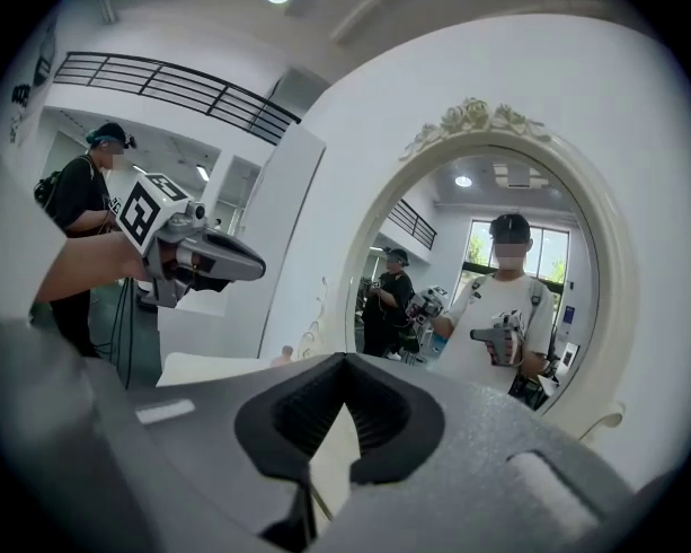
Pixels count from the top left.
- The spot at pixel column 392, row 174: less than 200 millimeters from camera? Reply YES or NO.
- NO
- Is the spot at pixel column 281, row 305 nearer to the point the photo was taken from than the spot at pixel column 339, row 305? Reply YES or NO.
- NO
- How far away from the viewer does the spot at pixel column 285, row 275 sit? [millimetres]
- That's 862 millimeters.
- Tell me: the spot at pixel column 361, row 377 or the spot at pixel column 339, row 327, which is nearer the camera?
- It looks like the spot at pixel column 361, row 377 is nearer.
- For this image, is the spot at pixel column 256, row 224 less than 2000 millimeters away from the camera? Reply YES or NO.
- YES
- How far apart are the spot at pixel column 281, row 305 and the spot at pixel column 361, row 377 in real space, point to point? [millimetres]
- My estimate is 812 millimeters.
